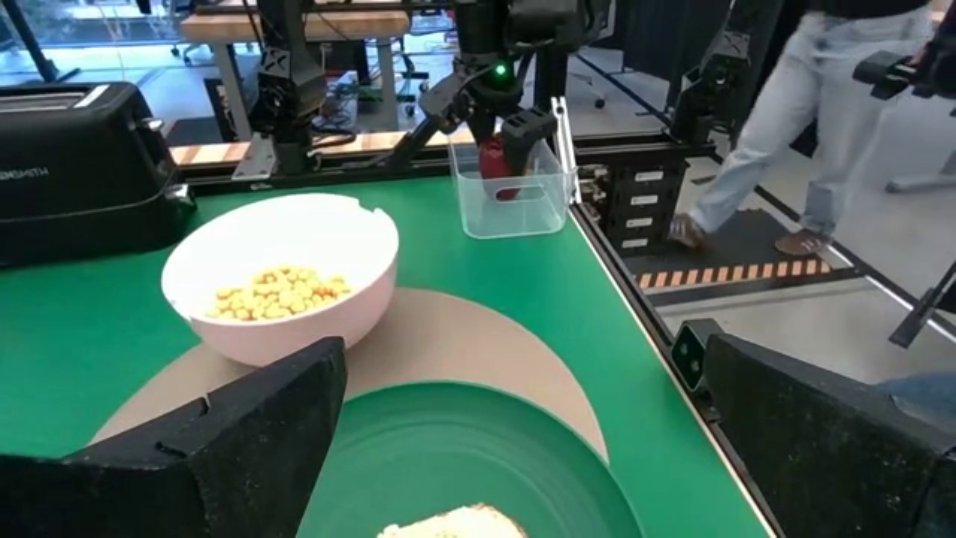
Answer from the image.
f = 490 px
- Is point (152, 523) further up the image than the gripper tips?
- no
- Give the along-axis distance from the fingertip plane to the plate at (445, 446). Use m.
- 0.180m
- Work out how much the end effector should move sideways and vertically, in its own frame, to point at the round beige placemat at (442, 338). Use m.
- left by 0.048m, down by 0.154m
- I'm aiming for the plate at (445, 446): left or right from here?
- left
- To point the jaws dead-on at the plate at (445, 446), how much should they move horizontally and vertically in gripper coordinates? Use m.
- left by 0.037m, down by 0.173m
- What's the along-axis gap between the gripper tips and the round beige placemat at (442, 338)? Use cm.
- 30.6cm
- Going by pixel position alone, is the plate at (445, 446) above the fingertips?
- no
